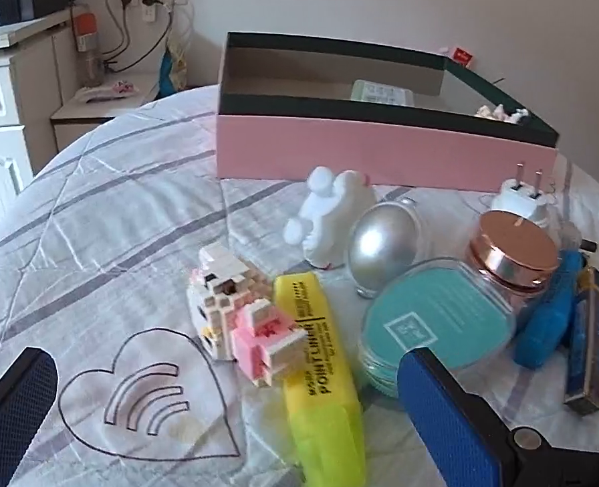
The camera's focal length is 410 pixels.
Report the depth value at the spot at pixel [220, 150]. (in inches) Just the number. 10.4
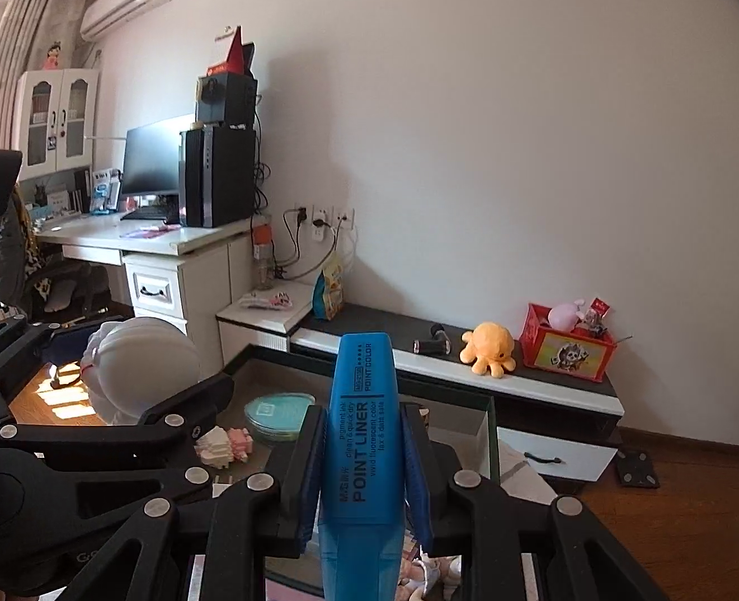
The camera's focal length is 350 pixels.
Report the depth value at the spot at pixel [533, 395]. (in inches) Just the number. 37.9
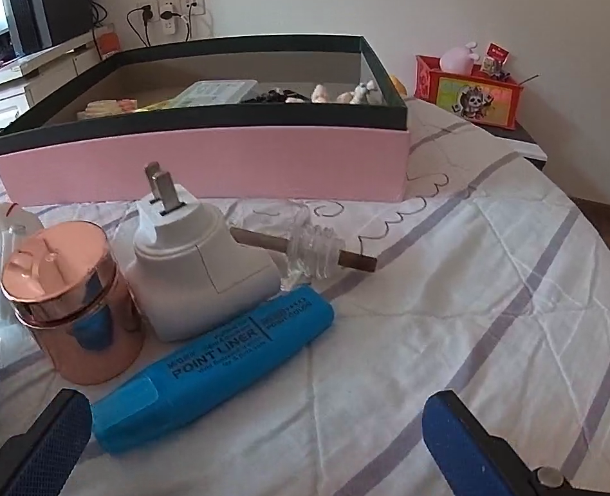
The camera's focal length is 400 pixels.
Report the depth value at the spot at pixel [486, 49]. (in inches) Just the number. 47.4
